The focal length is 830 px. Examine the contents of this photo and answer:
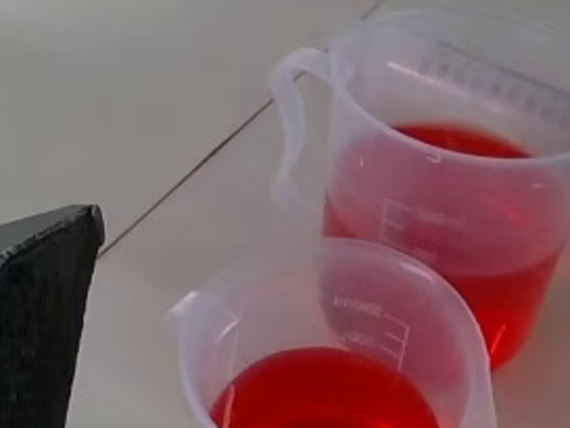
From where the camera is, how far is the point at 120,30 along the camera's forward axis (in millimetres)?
469

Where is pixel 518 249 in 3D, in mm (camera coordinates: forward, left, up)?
(264, -75, -11)

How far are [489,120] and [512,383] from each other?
9.4 cm

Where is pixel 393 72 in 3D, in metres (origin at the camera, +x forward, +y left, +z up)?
(0.305, -0.041, 0.053)

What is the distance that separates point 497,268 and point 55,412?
202 millimetres

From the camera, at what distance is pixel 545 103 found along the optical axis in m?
0.283

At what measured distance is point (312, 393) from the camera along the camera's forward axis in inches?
9.09

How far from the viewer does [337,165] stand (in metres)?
0.268

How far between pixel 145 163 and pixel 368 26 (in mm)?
132

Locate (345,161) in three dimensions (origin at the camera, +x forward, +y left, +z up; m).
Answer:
(0.263, -0.019, 0.017)

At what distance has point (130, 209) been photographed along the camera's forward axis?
0.352 m

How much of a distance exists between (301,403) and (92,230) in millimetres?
140

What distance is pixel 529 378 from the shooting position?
0.963 feet

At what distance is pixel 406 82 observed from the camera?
1.007 feet

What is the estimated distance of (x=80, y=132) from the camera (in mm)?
392

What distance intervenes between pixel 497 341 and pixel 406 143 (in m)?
0.086

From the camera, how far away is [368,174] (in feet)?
0.843
